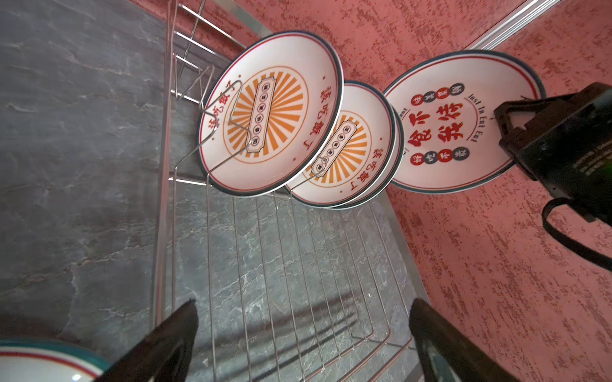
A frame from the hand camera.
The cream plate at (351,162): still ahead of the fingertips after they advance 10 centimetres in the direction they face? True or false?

True

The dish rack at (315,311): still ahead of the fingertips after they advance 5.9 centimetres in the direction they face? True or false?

True

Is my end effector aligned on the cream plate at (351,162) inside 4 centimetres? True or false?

False

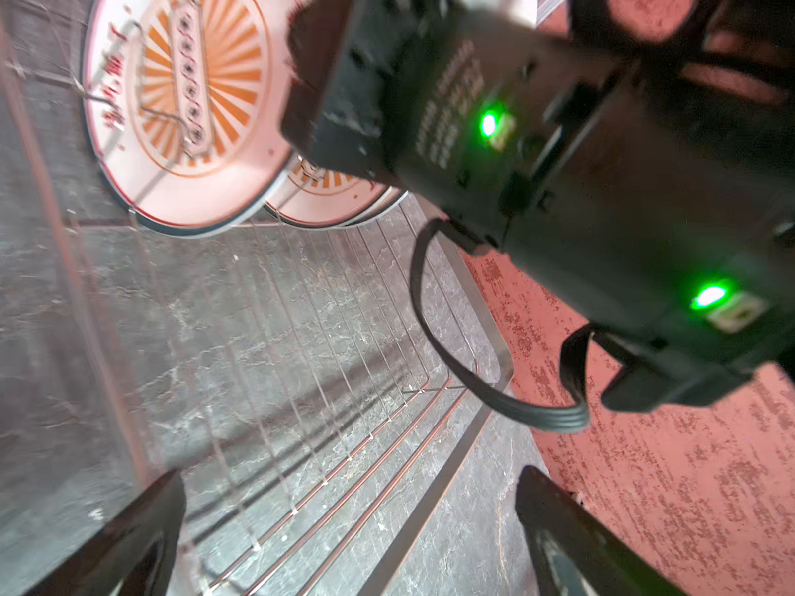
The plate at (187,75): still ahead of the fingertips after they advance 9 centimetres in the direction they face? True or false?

True

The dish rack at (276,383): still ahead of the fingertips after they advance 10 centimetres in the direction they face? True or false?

True

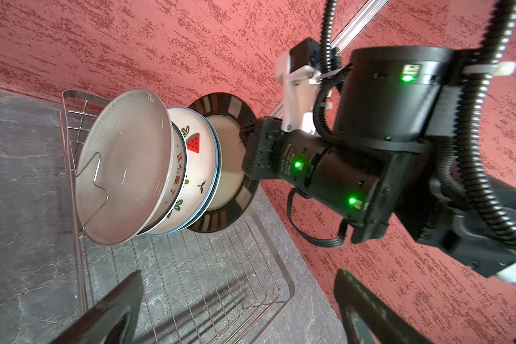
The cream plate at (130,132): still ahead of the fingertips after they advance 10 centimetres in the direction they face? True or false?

True

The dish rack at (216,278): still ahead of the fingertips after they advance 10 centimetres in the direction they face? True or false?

True

